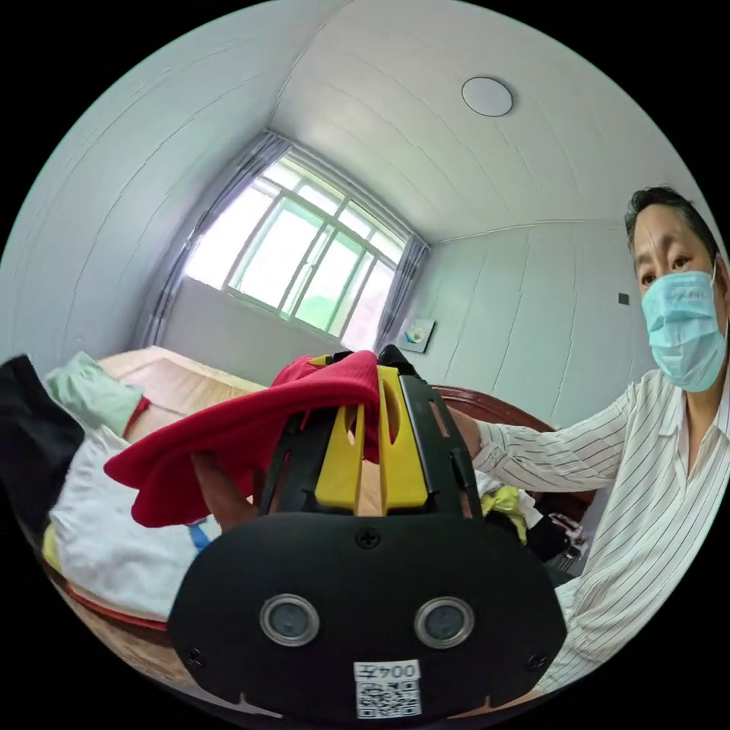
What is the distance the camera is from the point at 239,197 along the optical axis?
2.307 m

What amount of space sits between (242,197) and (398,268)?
315.5 cm

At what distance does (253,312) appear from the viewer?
2.898 meters

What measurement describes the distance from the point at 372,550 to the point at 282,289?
366.7 cm

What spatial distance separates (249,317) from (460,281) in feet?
11.260

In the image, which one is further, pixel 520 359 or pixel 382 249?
pixel 382 249

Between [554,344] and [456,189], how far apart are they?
2597mm

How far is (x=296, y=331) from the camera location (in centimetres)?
333.6

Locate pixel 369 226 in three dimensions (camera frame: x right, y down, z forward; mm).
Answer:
(48, -2784, 3600)

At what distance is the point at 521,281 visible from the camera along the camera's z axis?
234.6 cm

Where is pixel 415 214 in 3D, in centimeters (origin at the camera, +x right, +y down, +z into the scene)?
(90.6, -294.5, 335.3)

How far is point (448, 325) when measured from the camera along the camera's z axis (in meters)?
3.240

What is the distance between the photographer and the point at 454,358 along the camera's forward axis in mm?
3003

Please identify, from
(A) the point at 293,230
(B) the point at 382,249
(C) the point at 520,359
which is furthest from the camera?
(B) the point at 382,249

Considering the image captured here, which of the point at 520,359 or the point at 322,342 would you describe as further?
the point at 322,342

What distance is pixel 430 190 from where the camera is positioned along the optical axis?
103.34 inches

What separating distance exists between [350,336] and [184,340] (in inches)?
111.57

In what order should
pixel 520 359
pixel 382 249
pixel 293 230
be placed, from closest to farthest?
1. pixel 520 359
2. pixel 293 230
3. pixel 382 249

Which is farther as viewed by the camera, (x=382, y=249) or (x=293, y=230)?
(x=382, y=249)

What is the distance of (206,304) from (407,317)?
136.06 inches

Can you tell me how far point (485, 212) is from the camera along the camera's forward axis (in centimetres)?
251.9

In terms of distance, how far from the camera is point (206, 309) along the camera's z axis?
251.3 centimetres

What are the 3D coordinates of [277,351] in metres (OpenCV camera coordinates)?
(-1.427, -0.312, 3.210)
